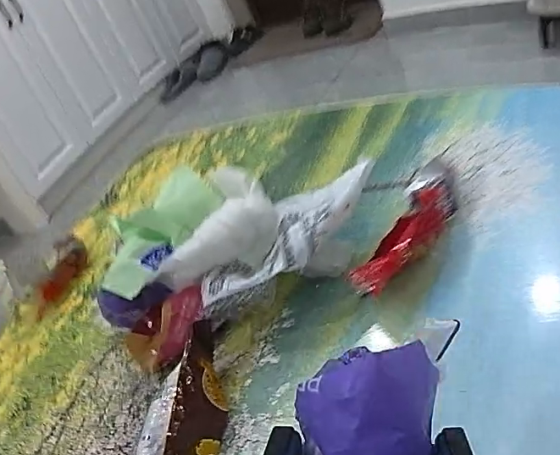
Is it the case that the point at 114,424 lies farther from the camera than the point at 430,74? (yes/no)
no

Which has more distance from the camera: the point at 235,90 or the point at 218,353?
The point at 235,90, it's more distant.

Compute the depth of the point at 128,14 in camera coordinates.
Roughly 7.7 feet from the viewpoint.

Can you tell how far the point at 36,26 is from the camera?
6.2 feet.

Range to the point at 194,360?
Close to 0.8 feet.

